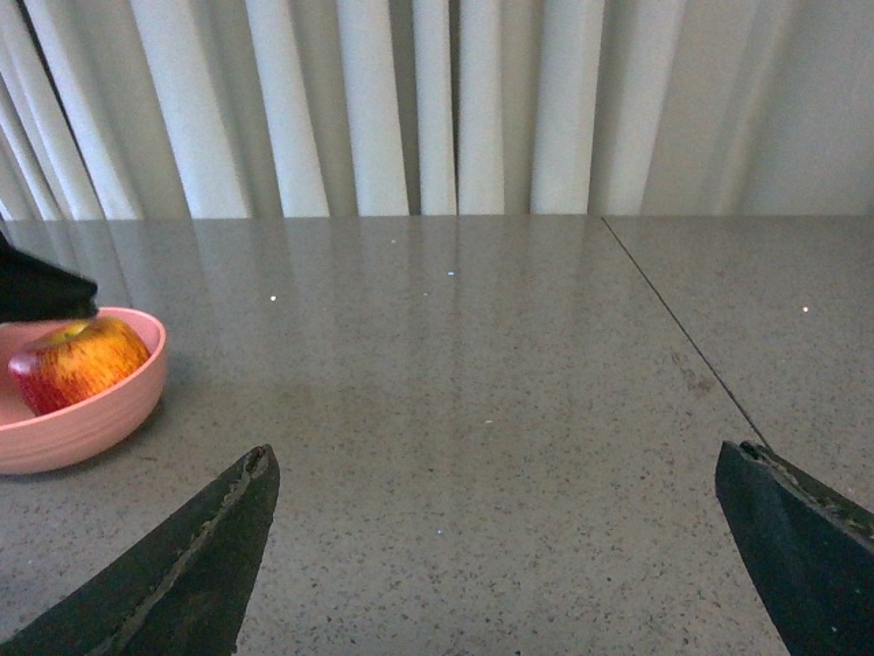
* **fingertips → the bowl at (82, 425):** 27.5 centimetres
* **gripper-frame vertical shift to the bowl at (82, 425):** 11.7 centimetres down
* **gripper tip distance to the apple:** 29.4 centimetres
